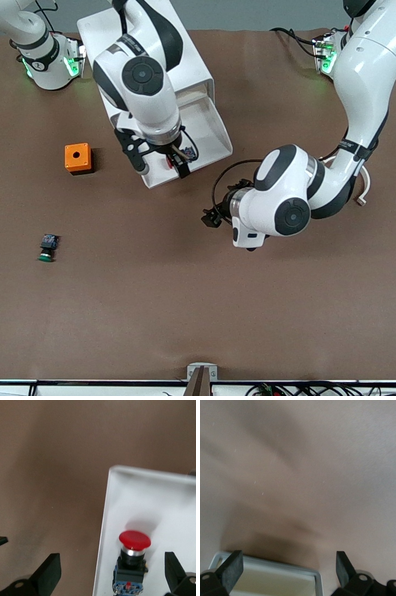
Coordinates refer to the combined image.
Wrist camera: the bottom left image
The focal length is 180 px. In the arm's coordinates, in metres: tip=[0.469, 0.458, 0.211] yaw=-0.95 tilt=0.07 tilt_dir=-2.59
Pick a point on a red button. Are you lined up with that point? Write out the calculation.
Red button: at (131, 561)
Spot straight below the gripper: (115, 530)
Error right in the picture ≈ 0.020 m
Error up in the picture ≈ -0.031 m
Picture right, in the arm's axes = (cos(yaw), sin(yaw)) = (cos(-0.95), sin(-0.95)) = (0.582, -0.813)
Picture up, in the arm's axes = (-sin(yaw), cos(yaw)) = (0.813, 0.582)
Move = error right × picture right + error up × picture up = 0.020 × (0.582, -0.813) + (-0.031) × (0.813, 0.582) = (-0.014, -0.034) m
Goal = tip + move = (0.469, 0.458) + (-0.014, -0.034) = (0.455, 0.424) m
Distance to move = √((-0.014)² + (-0.034)²) = 0.037 m
Lined up (within 0.02 m)? 0.037 ≥ 0.02, so no
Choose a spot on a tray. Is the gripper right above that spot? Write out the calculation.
Tray: at (192, 518)
Spot straight below the gripper: (115, 530)
Error right in the picture ≈ 0.095 m
Error up in the picture ≈ 0.014 m
Picture right, in the arm's axes = (cos(yaw), sin(yaw)) = (cos(-0.95), sin(-0.95)) = (0.582, -0.813)
Picture up, in the arm's axes = (-sin(yaw), cos(yaw)) = (0.813, 0.582)
Move = error right × picture right + error up × picture up = 0.095 × (0.582, -0.813) + 0.014 × (0.813, 0.582) = (0.067, -0.069) m
Goal = tip + move = (0.469, 0.458) + (0.067, -0.069) = (0.536, 0.389) m
Distance to move = √(0.067² + (-0.069)²) = 0.096 m
Lined up (within 0.02 m)? 0.096 ≥ 0.02, so no
